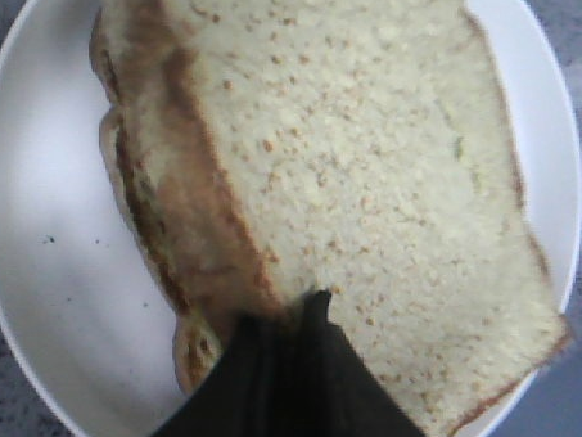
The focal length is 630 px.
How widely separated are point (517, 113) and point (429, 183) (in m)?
0.08

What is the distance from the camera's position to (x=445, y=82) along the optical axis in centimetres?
15.8

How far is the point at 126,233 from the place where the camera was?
0.17 m

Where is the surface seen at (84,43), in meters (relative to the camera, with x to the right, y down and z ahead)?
(-0.054, -0.046, 0.166)

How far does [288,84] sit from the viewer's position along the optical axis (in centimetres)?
13.2

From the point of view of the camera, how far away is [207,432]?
7.9 centimetres

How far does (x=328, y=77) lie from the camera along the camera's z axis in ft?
0.46

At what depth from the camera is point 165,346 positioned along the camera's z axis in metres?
0.18

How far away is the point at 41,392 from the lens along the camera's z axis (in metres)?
0.15

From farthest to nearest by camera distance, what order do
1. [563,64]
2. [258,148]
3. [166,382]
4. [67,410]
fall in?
[563,64], [166,382], [67,410], [258,148]

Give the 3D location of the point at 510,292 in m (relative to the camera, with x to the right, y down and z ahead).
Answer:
(0.055, 0.018, 0.157)

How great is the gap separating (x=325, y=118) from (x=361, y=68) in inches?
0.67

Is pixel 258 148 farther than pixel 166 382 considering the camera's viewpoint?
No

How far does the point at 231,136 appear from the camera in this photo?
0.12 meters

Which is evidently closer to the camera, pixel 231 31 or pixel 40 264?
pixel 231 31

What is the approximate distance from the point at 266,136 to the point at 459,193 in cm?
5.4

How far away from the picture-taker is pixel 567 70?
23.9 cm

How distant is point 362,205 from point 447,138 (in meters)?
0.03

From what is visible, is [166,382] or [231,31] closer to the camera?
[231,31]

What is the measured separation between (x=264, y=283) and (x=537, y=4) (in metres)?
0.17

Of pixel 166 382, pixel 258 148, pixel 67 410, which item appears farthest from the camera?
pixel 166 382

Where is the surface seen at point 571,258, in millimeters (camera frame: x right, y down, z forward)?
(94, 14, 212)

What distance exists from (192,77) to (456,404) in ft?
0.31
